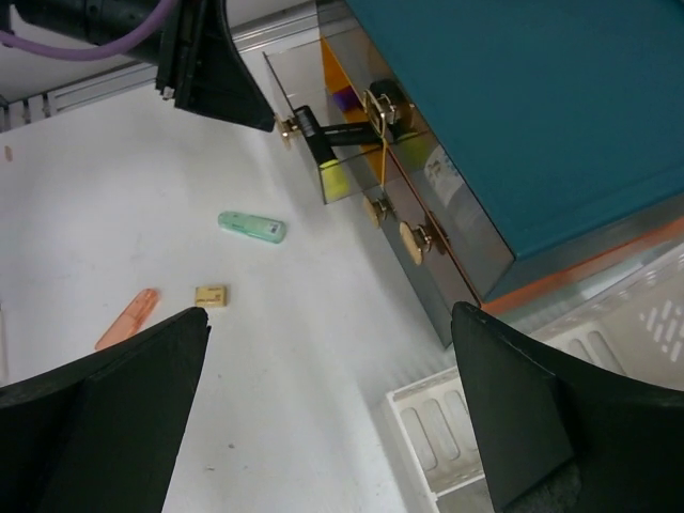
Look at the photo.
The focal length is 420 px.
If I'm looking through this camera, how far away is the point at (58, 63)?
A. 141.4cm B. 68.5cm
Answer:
B
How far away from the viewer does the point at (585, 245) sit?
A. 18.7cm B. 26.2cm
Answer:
B
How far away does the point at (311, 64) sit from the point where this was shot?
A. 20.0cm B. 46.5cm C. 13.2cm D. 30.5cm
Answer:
B
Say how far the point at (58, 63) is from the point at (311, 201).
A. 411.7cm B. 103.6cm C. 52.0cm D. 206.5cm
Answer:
C
